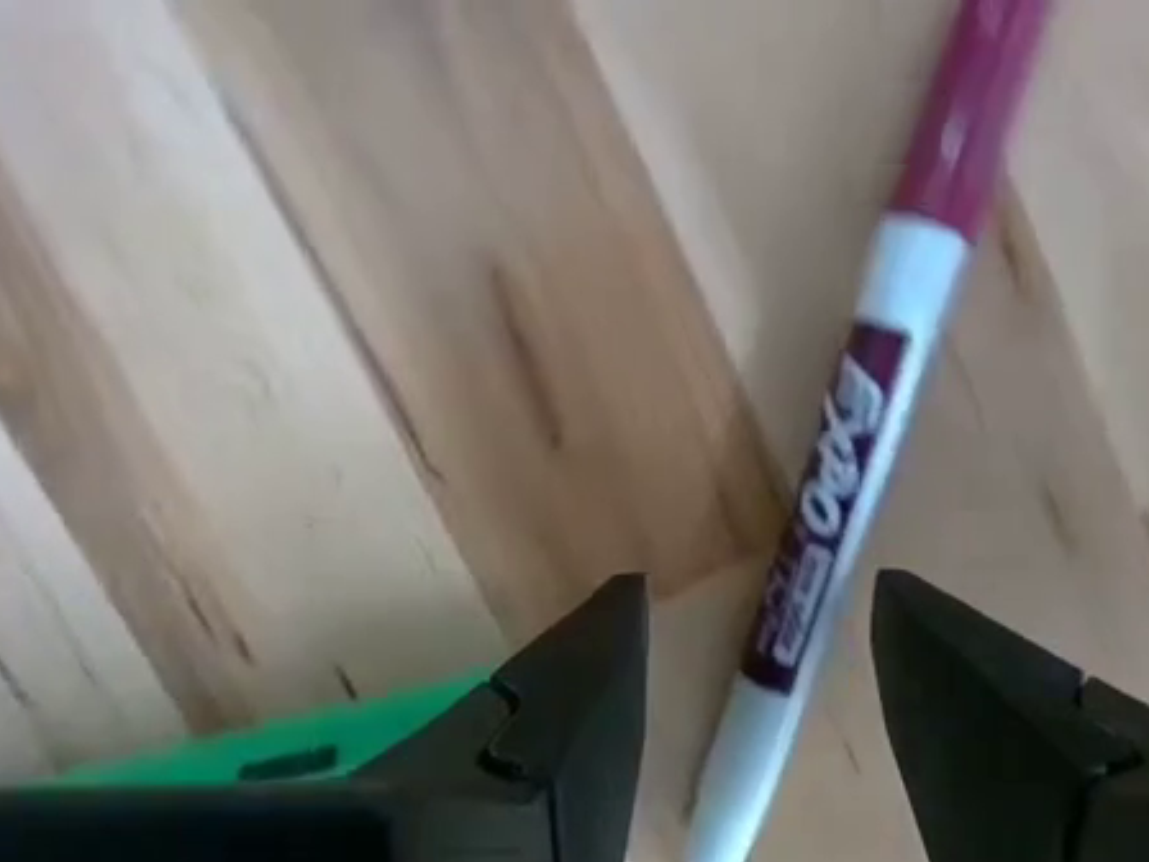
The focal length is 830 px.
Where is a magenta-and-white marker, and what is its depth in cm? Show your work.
Pixel: (950, 175)
Edges: (822, 420), (900, 448)
Size in pixels = sqrt((900 - 822)^2 + (448 - 420)^2) = 83 px
Physical size: about 1.1 cm
Depth = focal length * physical size / size in pixels = 830 * 1.1 / 83 = 11.0 cm
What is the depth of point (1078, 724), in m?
0.07
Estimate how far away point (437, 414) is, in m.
0.11
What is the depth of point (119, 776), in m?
0.11
